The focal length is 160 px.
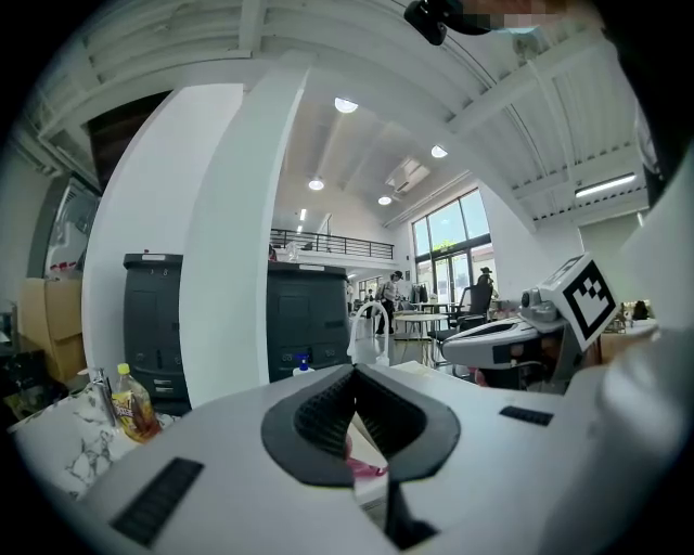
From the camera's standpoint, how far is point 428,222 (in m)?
5.687

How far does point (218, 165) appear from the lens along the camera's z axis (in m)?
0.353

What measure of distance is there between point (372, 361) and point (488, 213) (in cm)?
472.3

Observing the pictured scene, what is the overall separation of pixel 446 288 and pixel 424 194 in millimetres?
3354

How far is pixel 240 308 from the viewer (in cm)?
36.0

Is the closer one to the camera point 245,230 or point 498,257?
point 245,230

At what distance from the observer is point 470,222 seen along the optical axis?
4.201m

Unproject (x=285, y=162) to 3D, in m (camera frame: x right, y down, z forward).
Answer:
(-2.133, -3.933, 4.476)

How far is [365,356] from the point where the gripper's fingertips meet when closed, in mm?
2498

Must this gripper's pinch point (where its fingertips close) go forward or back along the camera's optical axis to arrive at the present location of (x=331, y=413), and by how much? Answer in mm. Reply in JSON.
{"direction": "back", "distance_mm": 33}

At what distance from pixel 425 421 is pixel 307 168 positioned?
20.788ft

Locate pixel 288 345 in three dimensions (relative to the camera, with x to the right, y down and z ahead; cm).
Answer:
(-30.6, 32.0, 75.5)

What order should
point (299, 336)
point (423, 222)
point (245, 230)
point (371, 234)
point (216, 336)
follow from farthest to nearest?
point (371, 234) → point (423, 222) → point (299, 336) → point (245, 230) → point (216, 336)

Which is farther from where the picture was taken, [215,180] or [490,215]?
[490,215]

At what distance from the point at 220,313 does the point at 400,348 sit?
1733 mm

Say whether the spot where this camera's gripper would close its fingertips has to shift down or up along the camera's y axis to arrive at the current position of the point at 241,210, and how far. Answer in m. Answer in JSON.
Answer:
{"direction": "up", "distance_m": 0.247}

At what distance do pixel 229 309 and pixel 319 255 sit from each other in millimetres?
5759

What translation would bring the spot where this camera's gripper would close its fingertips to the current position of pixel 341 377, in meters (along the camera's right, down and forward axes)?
(-0.014, 0.005, -0.020)

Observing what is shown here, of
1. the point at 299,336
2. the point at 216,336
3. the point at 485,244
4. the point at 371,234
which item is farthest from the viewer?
the point at 371,234

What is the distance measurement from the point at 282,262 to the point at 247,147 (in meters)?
0.492

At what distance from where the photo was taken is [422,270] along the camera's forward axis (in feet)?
19.605

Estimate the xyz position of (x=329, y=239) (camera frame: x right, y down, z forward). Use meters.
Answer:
(-0.821, -1.620, 6.123)

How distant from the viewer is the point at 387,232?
7.019m

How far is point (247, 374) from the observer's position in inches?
13.58

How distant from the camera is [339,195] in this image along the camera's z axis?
19.882ft

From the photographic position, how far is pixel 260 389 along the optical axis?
6.9 cm

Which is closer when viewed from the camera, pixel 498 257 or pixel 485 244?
pixel 498 257
